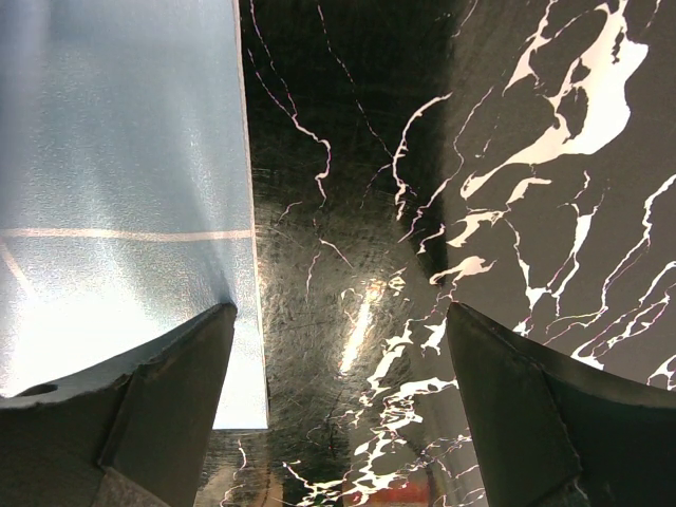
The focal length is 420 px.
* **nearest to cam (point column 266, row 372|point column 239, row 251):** point column 239, row 251
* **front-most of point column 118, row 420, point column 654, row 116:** point column 118, row 420
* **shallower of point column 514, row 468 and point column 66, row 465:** point column 66, row 465
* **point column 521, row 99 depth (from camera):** 10.8 cm
